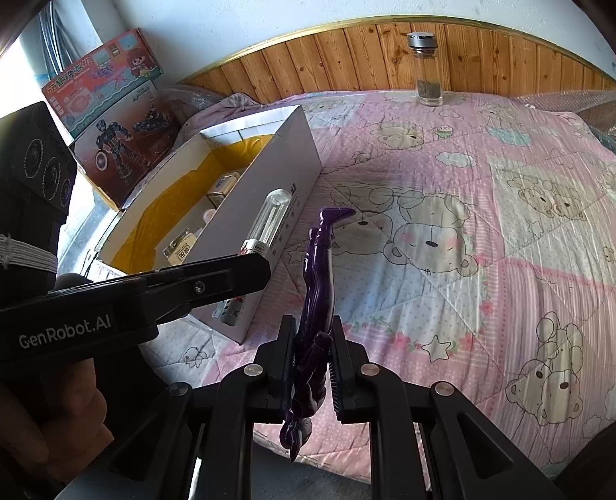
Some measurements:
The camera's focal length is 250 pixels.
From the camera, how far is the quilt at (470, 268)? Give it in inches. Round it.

9 in.

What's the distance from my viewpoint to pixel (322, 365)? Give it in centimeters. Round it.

10 cm.

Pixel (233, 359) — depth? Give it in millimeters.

240 mm.

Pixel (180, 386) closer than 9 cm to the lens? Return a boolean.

True

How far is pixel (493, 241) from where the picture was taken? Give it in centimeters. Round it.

23 cm.

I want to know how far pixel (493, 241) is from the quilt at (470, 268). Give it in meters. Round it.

0.05 m.

